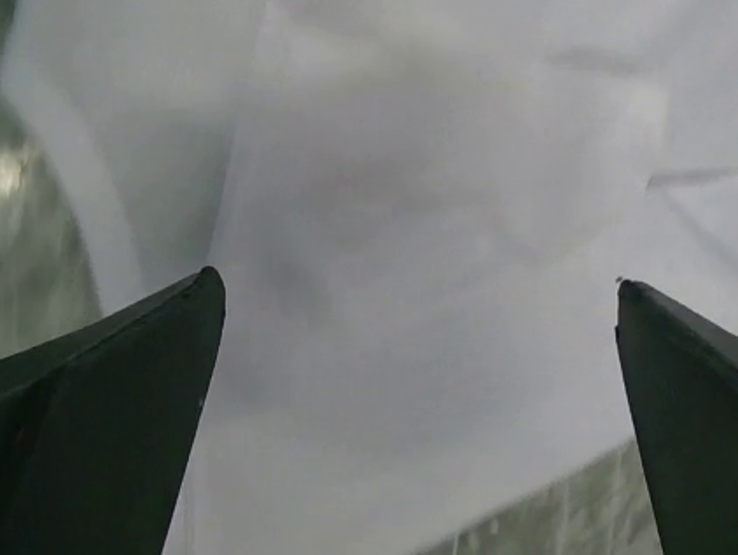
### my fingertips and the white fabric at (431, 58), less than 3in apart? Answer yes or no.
no

